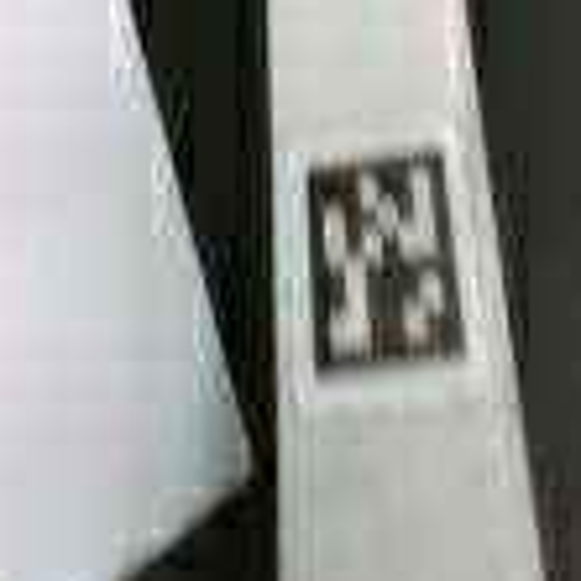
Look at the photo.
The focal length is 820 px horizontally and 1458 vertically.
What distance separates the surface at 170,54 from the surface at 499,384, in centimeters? 9.0
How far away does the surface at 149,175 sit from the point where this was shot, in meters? 0.159
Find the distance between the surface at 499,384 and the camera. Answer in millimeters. 103
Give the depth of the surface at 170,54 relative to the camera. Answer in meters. 0.169
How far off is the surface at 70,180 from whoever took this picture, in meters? 0.160
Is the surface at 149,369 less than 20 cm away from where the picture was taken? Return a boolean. True
